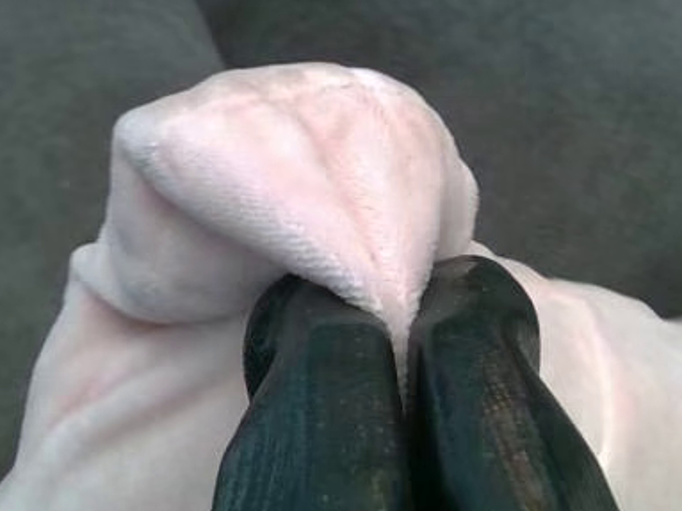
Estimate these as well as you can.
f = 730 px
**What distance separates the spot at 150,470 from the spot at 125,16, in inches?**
The spot at 125,16 lies at a distance from the spot at 150,470 of about 15.6in.

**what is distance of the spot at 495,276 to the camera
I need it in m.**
From the lens, the spot at 495,276 is about 0.086m away.

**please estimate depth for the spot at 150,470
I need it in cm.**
From the viewpoint of this photo, the spot at 150,470 is 12.6cm away.

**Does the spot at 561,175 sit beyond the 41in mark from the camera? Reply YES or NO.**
NO

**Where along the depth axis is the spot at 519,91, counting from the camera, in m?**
From the lens, the spot at 519,91 is about 0.499m away.

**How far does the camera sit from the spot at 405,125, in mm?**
Seen from the camera, the spot at 405,125 lies at a depth of 99mm.

